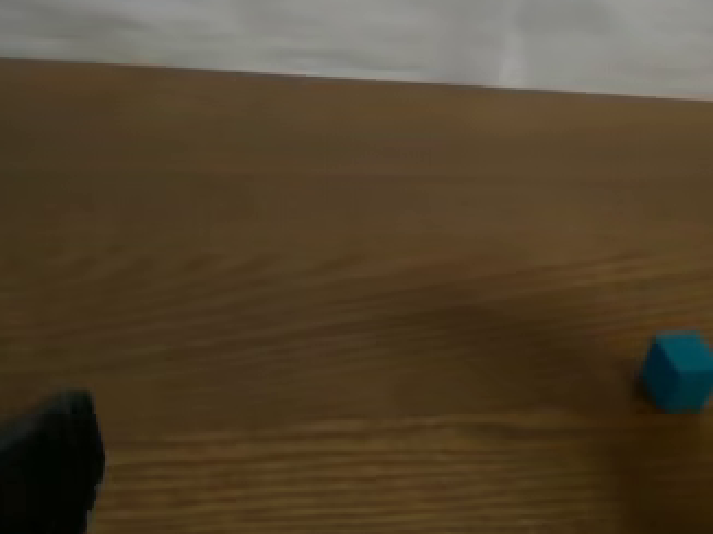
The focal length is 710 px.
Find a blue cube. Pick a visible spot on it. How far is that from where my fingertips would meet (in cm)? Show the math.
Where the fingertips would meet: at (432, 441), depth ≈ 9.6 cm
Blue cube: at (681, 370), depth ≈ 34.2 cm
Ahead = object depth − fingertip depth = 34.2 − 9.6 = 24.6 cm
Right of the fingertips ≈ 12.1 cm
Down from the fingertips ≈ 5.7 cm
Straight-line distance = √(ahead² + right² + down²) = √(24.6² + 12.1² + 5.7²) = 28.0 cm
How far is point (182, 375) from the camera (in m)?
0.32
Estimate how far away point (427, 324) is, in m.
0.38
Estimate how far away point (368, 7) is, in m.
0.61
